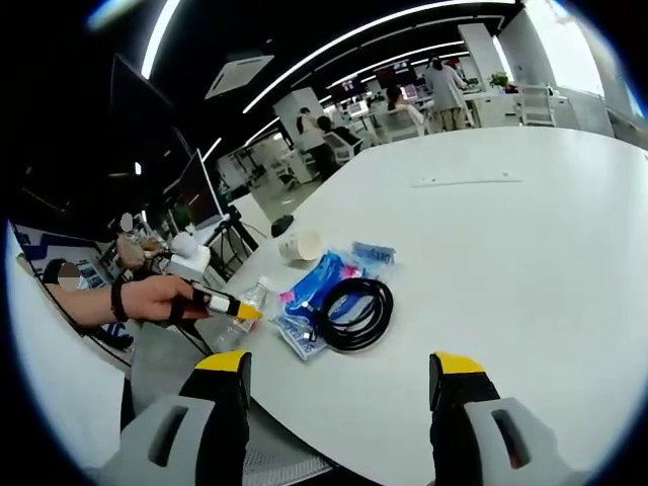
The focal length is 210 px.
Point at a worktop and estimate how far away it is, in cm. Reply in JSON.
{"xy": [506, 253], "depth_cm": 24.0}
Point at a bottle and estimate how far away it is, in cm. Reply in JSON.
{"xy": [257, 295], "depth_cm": 38.0}
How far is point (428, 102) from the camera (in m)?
2.310
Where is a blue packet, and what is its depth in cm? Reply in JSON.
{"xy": [314, 286], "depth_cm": 34.0}
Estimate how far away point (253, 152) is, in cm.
427.0
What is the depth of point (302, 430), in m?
0.187
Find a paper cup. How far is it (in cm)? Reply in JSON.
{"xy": [300, 246], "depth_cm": 44.1}
